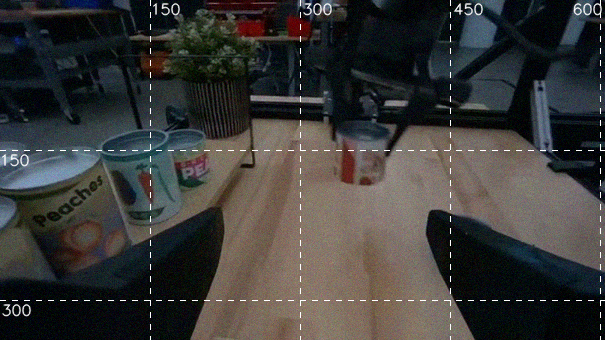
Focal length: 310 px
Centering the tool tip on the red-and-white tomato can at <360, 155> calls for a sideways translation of six centimetres to the right.
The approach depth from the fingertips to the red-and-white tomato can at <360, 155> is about twenty-five centimetres.
